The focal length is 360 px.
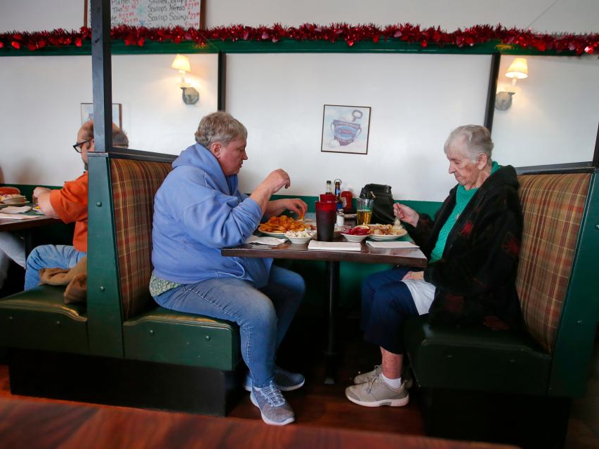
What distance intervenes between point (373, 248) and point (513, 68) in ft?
7.24

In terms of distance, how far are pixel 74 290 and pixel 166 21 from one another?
2.45m

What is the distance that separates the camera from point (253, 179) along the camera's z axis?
3138mm

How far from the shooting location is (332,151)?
3009mm

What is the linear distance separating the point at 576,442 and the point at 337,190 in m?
1.96

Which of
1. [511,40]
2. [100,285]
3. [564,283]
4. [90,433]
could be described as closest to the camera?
[90,433]

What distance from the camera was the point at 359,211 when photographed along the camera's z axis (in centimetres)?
202

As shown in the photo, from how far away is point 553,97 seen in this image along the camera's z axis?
2757 millimetres

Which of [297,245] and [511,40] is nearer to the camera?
[297,245]

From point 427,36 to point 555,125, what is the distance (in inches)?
47.4

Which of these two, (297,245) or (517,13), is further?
(517,13)

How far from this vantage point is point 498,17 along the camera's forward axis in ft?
9.06

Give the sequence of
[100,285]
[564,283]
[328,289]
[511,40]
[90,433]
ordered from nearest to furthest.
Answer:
[90,433], [564,283], [100,285], [328,289], [511,40]

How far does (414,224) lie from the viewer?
238 centimetres

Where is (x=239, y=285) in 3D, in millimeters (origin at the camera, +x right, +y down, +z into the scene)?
(-266, 274, 1628)

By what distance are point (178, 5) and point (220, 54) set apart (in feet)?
1.88

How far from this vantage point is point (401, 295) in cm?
171

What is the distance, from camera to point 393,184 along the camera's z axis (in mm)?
2992

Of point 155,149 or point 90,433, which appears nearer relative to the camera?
point 90,433

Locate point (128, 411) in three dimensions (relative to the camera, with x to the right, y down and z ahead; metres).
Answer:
(-0.19, 0.21, 0.41)

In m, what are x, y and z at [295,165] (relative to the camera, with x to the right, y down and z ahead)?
(-0.03, -0.50, 3.06)

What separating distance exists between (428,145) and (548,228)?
161cm

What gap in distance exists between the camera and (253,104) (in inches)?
120
